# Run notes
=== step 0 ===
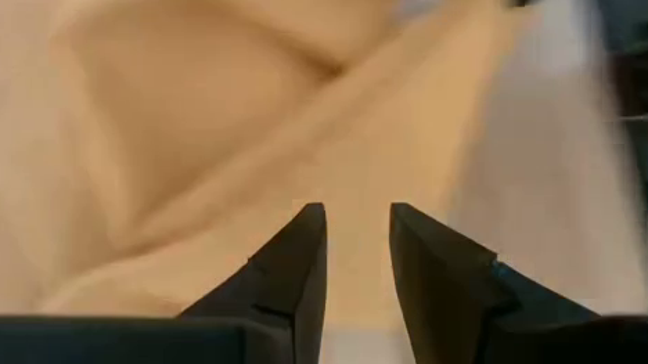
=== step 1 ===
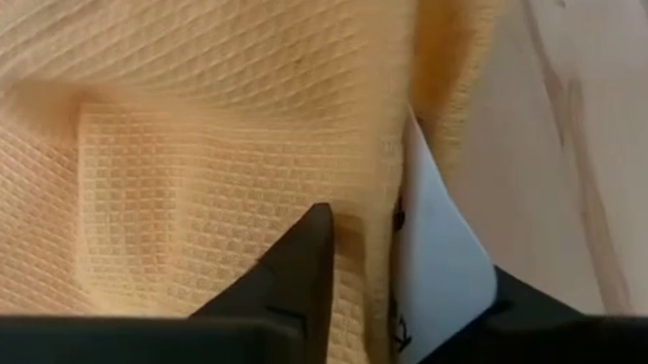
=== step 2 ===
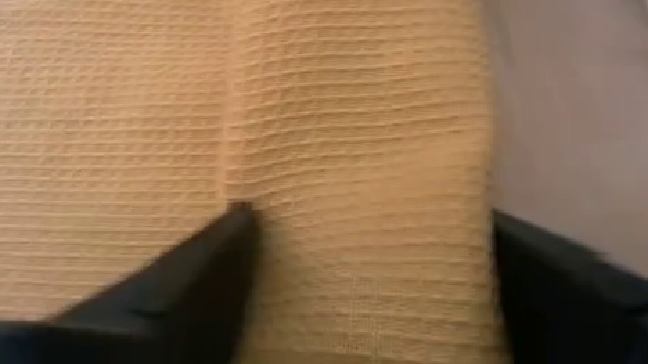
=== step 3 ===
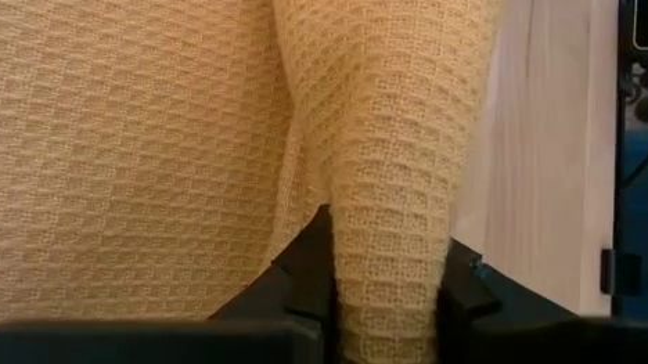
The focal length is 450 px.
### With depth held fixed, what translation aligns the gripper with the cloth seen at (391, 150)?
0.2 cm right and 3.0 cm up.

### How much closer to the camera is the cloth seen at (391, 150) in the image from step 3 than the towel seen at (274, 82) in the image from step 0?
13.2 cm.

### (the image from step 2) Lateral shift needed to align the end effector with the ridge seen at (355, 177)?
0.2 cm left.

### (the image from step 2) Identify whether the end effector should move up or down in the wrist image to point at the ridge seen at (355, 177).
Up.

